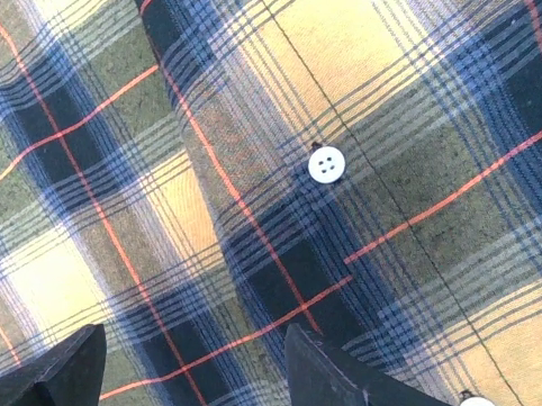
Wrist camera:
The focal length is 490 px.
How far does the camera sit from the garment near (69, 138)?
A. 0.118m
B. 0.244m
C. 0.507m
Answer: B
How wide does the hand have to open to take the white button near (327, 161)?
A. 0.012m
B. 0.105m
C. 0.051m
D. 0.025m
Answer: A
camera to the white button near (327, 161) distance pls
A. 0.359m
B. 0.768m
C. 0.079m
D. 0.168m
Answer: D
